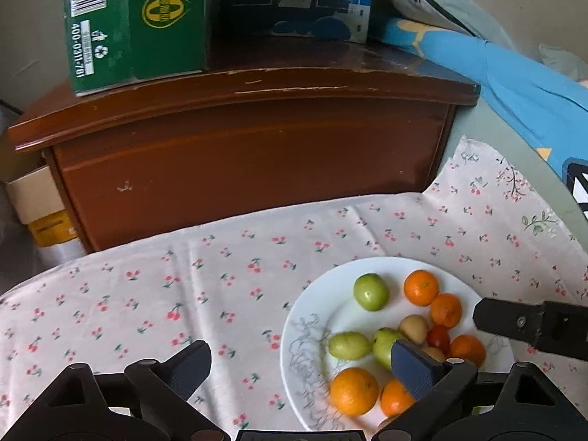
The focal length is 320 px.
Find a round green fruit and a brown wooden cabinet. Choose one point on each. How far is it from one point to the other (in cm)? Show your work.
Round green fruit: at (371, 291), depth ~ 26.2 cm
Brown wooden cabinet: at (237, 159), depth ~ 29.5 cm
Gap in the image plane ~ 17.3 cm
Depth gap = 29.5 - 26.2 = 3.3 cm
Total distance = sqrt(gap in the image plane**2 + depth gap**2) = sqrt(17.3**2 + 3.3**2) = 17.6 cm
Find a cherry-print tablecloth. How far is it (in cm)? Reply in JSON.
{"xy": [129, 296], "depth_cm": 27.0}
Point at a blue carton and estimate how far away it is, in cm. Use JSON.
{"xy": [301, 1], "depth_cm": 36.0}
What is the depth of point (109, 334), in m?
0.24
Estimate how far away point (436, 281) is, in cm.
27.1
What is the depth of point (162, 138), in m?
0.25
